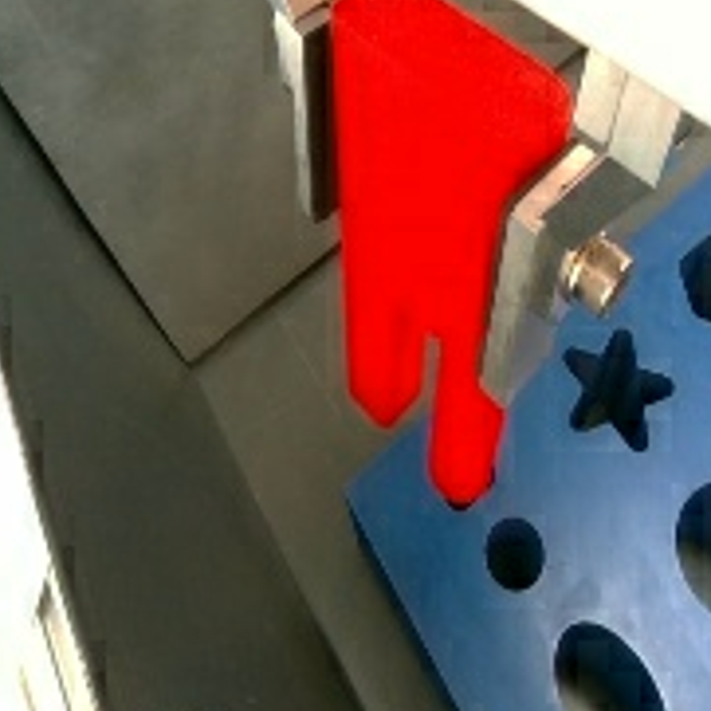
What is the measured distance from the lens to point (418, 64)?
11.9cm

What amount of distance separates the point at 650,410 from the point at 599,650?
0.251ft

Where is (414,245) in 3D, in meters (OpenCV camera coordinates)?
(0.013, -0.019, 0.140)

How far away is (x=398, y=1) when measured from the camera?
130 millimetres

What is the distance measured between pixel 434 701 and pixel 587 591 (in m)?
0.078

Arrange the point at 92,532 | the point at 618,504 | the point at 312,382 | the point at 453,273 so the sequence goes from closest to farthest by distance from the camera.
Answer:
the point at 453,273 < the point at 92,532 < the point at 618,504 < the point at 312,382

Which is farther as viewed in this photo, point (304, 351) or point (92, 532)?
point (304, 351)

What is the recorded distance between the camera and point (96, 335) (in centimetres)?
25.9

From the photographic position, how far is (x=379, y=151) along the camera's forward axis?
135 mm

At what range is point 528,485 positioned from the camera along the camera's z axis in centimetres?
24.4

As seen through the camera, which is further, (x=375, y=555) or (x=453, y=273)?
(x=375, y=555)

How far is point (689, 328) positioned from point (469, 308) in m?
0.177

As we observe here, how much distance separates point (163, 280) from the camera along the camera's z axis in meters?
0.341

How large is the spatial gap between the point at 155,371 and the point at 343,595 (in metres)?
0.121

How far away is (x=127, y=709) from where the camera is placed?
14.3 centimetres

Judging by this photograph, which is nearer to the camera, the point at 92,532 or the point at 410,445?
the point at 92,532

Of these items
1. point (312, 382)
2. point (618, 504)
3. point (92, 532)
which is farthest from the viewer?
point (312, 382)

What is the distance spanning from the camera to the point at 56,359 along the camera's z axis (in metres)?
0.213

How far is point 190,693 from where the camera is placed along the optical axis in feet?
0.553

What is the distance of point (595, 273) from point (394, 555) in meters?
0.154

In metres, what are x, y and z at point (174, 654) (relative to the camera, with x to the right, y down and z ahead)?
(-0.051, 0.064, 0.174)

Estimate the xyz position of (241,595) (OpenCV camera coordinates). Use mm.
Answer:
(-44, 69, 235)

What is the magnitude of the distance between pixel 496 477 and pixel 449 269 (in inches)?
5.13
